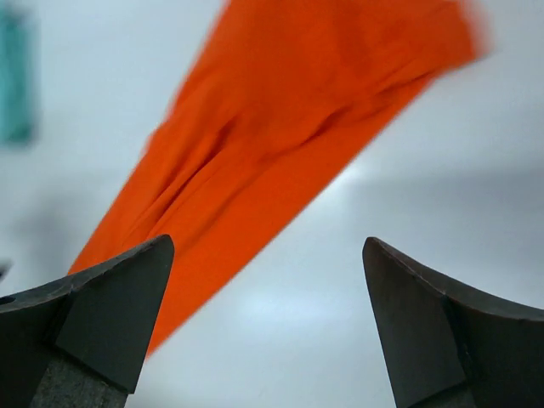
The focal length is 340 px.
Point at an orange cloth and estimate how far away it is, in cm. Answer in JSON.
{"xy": [295, 81], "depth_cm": 34.7}
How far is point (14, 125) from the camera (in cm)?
50.5
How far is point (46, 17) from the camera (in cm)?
49.3
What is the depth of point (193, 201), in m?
0.401
